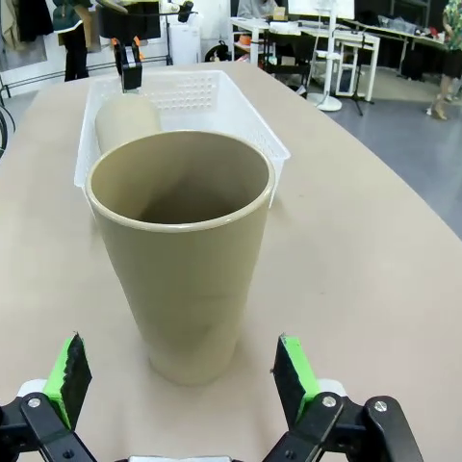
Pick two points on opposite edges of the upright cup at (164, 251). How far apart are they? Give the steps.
True size ≈ 13.0 cm
Endpoints: (145, 342), (191, 131)
Apparent size = √((191 - 145)² + (342 - 131)²) = 216 px
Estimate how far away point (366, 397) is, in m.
0.218
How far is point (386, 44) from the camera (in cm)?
370.5
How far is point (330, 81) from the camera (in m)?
2.799
